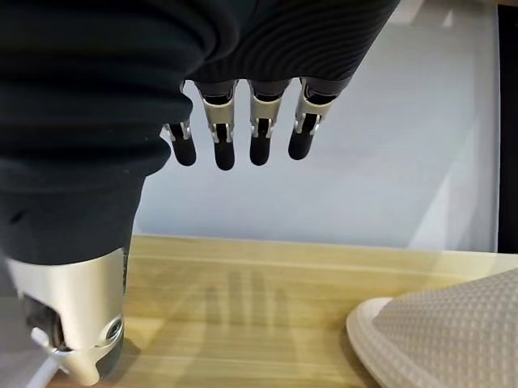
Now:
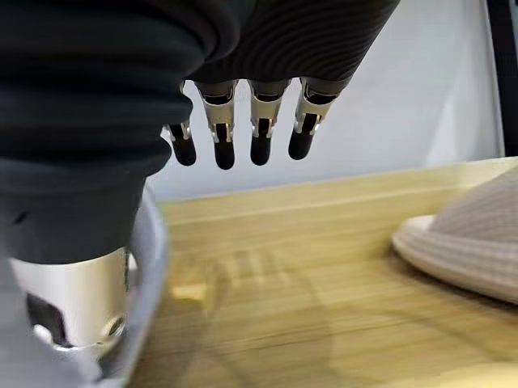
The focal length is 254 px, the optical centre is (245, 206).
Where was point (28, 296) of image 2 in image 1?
on the gripper
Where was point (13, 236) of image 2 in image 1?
on the gripper
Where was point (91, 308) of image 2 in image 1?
on the gripper
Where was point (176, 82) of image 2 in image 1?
on the gripper
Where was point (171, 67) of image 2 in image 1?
on the gripper
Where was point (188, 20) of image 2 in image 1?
on the gripper
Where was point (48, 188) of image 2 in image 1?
on the gripper
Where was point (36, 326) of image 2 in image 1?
on the gripper
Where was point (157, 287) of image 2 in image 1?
hidden
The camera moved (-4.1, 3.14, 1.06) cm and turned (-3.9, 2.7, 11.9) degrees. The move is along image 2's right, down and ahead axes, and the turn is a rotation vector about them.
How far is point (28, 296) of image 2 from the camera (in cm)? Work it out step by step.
In image 1: it moves with the camera, so can't triangulate
Depth ≈ 6.3 cm
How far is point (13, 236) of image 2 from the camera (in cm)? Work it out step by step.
In image 1: it moves with the camera, so can't triangulate
Depth ≈ 5.3 cm
